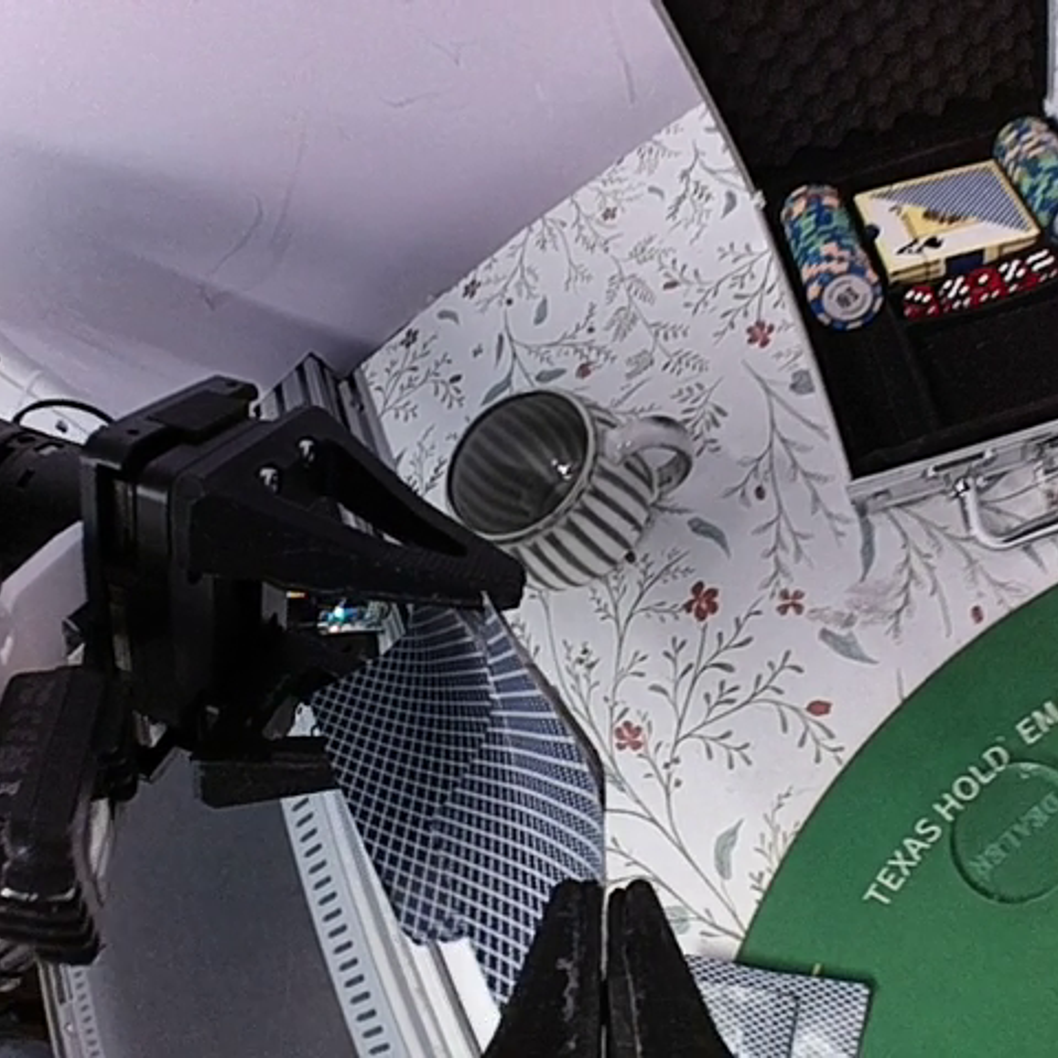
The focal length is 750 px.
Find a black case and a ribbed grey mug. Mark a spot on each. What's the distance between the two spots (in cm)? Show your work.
Black case: pixel (847, 93), depth ≈ 35.6 cm
Ribbed grey mug: pixel (583, 452), depth ≈ 37.3 cm
Gap across the image ≈ 25.2 cm
Depth gap = 37.3 - 35.6 = 1.7 cm
Straight-line distance = √(gap across the image² + depth gap²) = √(25.2² + 1.7²) = 25.3 cm
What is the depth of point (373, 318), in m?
0.645
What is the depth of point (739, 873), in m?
0.312
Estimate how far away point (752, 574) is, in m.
0.369
